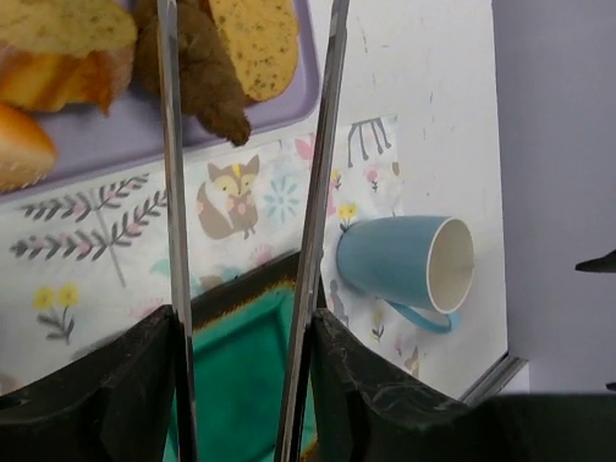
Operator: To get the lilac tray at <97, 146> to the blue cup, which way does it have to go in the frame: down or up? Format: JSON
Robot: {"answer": "down"}
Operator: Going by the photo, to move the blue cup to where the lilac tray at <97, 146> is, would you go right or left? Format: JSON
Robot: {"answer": "left"}
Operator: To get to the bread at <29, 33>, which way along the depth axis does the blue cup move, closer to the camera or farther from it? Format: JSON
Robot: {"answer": "closer"}
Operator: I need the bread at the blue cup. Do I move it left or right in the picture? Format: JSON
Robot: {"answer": "right"}
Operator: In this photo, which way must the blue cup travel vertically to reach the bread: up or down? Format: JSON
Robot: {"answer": "up"}
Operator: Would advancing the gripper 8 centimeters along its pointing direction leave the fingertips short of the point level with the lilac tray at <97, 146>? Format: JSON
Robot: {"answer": true}
